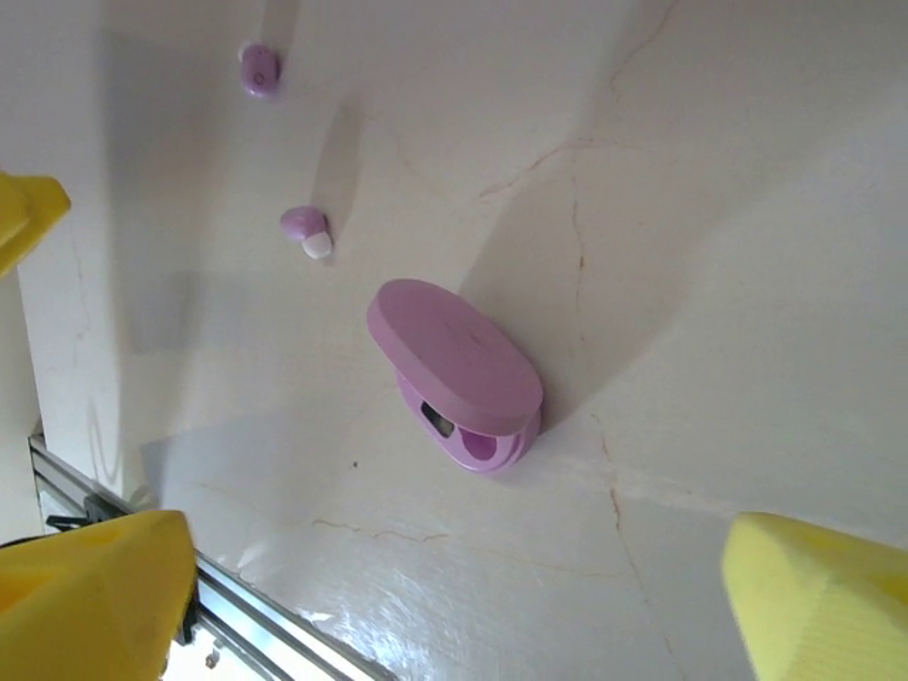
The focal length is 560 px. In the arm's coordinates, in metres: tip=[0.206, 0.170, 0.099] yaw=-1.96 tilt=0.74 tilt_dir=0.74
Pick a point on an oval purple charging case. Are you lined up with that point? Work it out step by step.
Oval purple charging case: pixel (471, 389)
Where the gripper would land if lowered vertically: (654, 417)
Offset right in the picture ≈ -0.032 m
Offset up in the picture ≈ 0.012 m
Picture right, in the arm's axes = (cos(yaw), sin(yaw)) = (cos(-1.96), sin(-1.96)) = (-0.379, -0.925)
Picture up, in the arm's axes = (-sin(yaw), cos(yaw)) = (0.925, -0.379)
Move = offset right × picture right + offset up × picture up = -0.032 × (-0.379, -0.925) + 0.012 × (0.925, -0.379) = (0.023, 0.025) m
New position = tip + move = (0.206, 0.170) + (0.023, 0.025) = (0.229, 0.195) m
Distance to move = √(0.023² + 0.025²) = 0.034 m
Lined up (within 0.02 m)? 0.034 ≥ 0.02, so no
